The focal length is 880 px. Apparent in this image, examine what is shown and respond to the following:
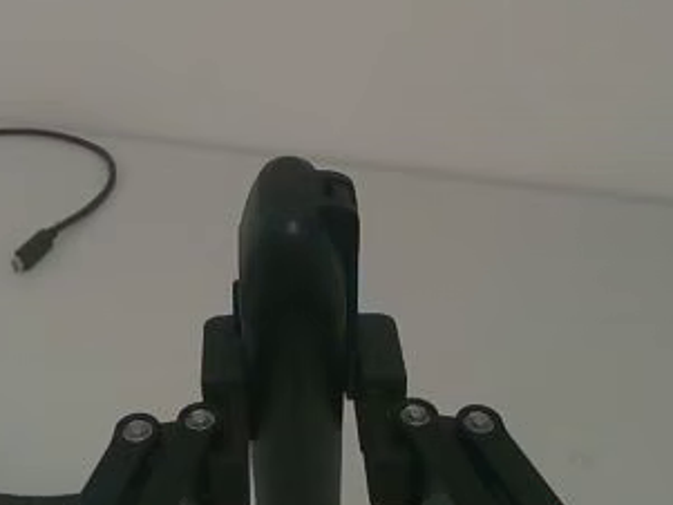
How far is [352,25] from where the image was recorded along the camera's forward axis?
580mm

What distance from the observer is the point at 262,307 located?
0.160 meters

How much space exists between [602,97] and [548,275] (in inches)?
5.50

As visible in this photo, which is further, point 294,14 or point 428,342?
point 294,14

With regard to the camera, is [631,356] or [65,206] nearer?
[631,356]

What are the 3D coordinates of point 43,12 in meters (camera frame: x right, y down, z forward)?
(-0.212, -0.174, 0.608)

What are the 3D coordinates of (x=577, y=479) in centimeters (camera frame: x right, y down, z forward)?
(10.3, 9.7, 39.9)

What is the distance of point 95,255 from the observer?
0.503 meters

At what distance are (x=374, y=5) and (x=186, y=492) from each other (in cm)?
47.5

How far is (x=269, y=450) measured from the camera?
170 mm

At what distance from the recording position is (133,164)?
0.601 metres

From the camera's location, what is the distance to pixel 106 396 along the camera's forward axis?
0.415 meters

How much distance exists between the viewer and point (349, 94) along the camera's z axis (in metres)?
0.608

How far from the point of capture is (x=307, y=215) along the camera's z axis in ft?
0.510

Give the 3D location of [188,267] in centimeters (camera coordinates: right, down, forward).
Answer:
(-8.5, 0.8, 50.3)

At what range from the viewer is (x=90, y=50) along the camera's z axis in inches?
24.42

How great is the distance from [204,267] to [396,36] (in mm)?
205

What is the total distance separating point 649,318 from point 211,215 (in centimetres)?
26.1

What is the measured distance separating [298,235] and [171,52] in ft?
1.607

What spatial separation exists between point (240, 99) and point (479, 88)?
6.60 inches

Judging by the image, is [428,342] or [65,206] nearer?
[428,342]
